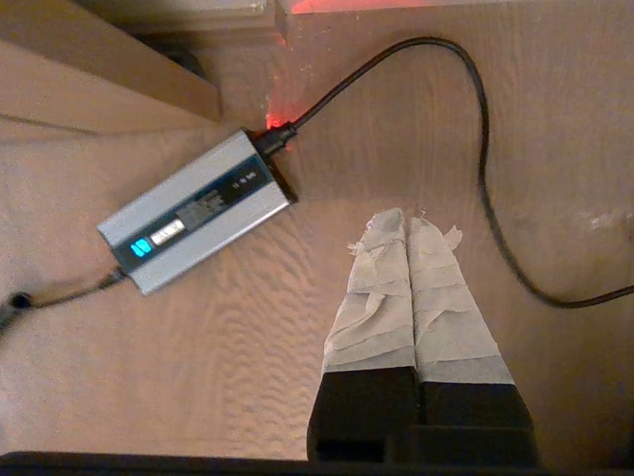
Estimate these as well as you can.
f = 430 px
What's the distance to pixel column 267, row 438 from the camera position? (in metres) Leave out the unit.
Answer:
0.616
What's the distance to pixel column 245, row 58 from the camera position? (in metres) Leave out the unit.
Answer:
0.553
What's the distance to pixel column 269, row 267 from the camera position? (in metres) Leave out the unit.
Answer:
0.580
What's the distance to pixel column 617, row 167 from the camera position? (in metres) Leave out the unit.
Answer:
0.503
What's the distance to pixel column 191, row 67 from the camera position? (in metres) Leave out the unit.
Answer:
0.552
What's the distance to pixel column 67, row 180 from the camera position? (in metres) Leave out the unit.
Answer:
0.605
